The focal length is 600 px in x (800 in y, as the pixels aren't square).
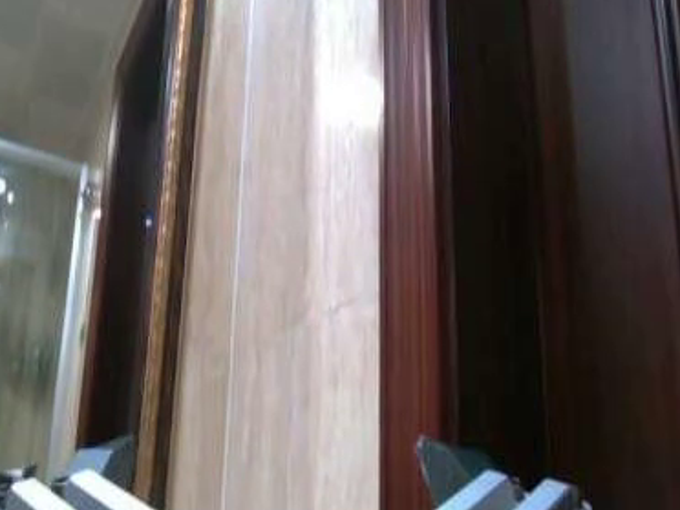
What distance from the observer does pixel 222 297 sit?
875 millimetres

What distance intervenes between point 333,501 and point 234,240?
39.9 centimetres

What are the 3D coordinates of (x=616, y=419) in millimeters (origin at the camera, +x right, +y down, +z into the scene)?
(200, 91, 475)

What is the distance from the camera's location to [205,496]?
79.9cm

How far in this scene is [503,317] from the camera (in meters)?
0.519

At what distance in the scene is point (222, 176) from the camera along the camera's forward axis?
91.9 cm

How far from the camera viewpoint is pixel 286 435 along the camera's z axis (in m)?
0.686

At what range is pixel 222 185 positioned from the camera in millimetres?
917

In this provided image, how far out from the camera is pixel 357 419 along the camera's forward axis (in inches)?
23.01

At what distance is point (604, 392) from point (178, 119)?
1.961 ft

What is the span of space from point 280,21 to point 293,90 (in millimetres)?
122

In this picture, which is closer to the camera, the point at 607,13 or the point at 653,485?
the point at 653,485

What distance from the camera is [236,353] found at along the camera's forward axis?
2.760ft

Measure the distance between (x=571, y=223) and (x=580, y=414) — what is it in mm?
119

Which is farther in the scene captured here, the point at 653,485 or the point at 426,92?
the point at 426,92

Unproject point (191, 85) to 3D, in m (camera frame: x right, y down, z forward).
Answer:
(-0.222, -0.190, 0.864)

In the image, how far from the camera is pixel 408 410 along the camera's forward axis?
49.5 cm

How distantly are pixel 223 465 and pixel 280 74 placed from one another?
0.429 m

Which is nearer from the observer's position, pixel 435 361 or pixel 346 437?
pixel 435 361

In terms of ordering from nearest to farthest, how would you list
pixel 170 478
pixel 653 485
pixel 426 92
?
pixel 653 485 → pixel 426 92 → pixel 170 478

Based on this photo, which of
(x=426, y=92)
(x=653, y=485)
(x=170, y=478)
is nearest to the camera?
(x=653, y=485)

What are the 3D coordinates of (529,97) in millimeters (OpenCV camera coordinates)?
(171, -109, 584)

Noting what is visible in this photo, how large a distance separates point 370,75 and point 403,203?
17.3 cm
